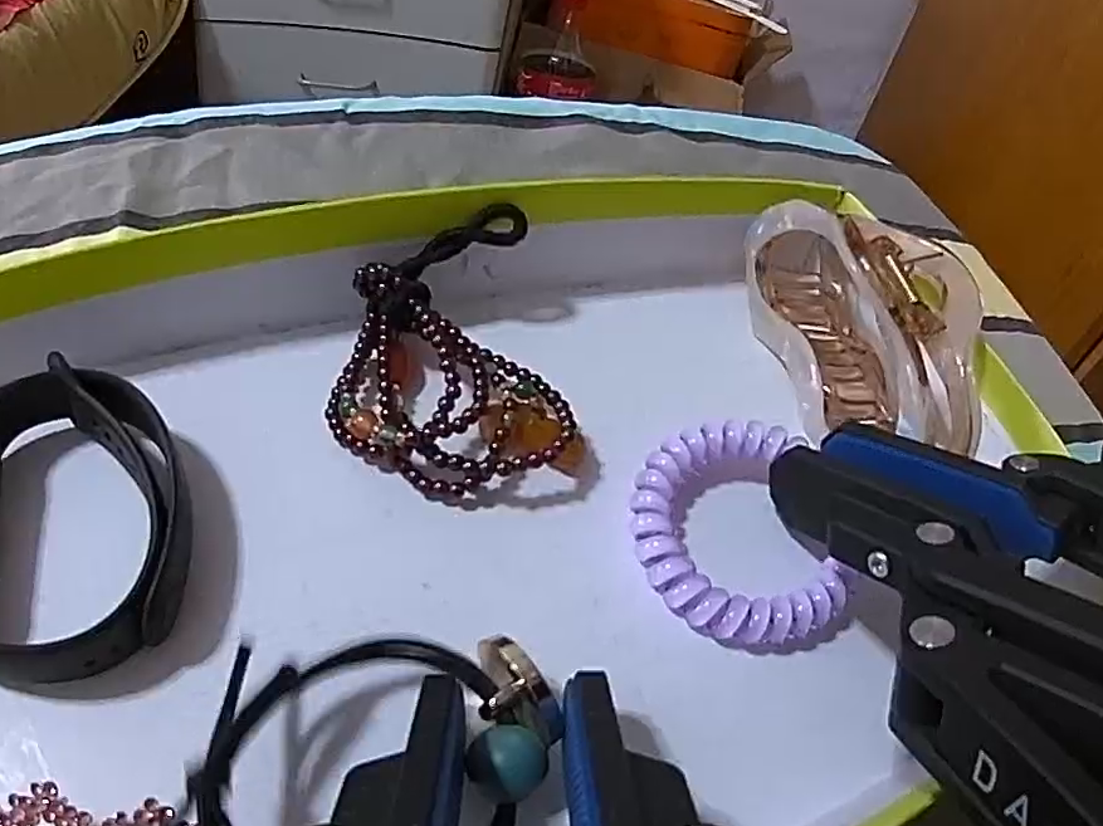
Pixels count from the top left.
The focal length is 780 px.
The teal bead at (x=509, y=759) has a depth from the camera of 11.7 cm.
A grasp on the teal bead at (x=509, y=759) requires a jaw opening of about 1.2 cm.
